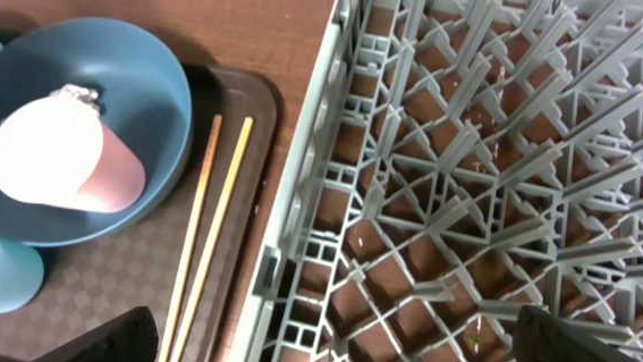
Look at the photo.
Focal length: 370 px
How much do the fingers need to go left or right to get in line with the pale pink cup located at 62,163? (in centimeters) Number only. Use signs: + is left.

17.8

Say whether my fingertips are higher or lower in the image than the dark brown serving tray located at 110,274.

lower

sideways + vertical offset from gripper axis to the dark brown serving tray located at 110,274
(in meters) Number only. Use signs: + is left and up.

0.187, -0.115

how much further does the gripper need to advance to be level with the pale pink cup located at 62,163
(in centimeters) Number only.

15.9

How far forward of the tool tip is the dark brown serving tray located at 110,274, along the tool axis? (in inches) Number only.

7.3

